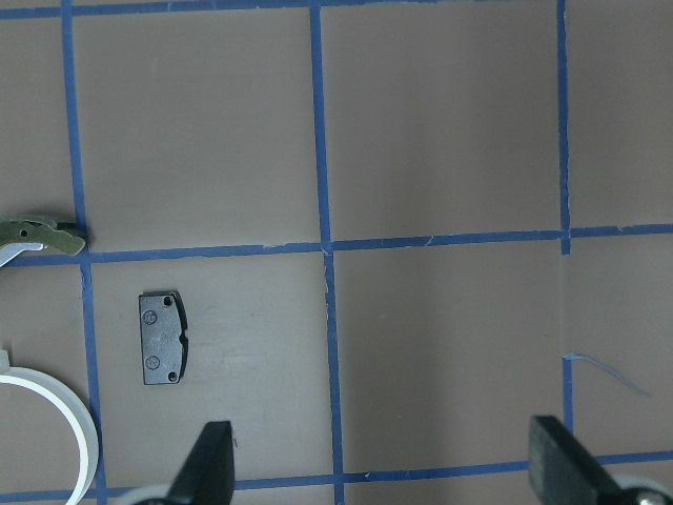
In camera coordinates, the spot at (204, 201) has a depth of 19.0 inches.
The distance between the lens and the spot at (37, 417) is 19.2 inches.
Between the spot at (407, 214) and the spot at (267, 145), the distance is 6.1 inches.
